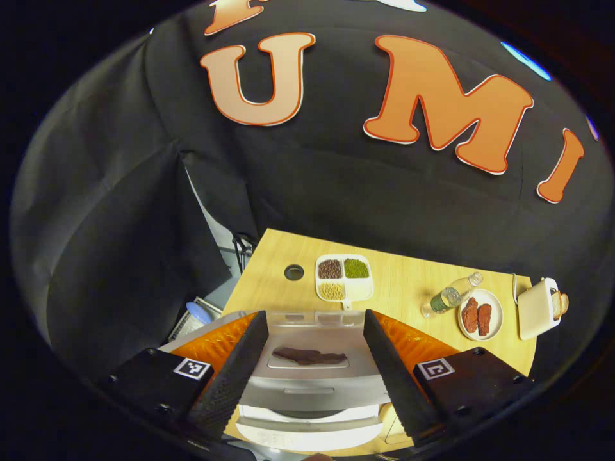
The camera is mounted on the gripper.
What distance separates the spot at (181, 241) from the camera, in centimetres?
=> 78.2 centimetres.
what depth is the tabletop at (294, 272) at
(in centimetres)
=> 57.5 centimetres.
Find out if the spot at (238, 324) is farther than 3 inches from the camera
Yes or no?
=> Yes.
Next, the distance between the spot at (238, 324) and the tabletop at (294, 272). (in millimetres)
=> 459 millimetres.
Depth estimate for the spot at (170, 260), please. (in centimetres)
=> 72.5 centimetres.
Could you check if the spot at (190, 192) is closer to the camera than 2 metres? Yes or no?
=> Yes.
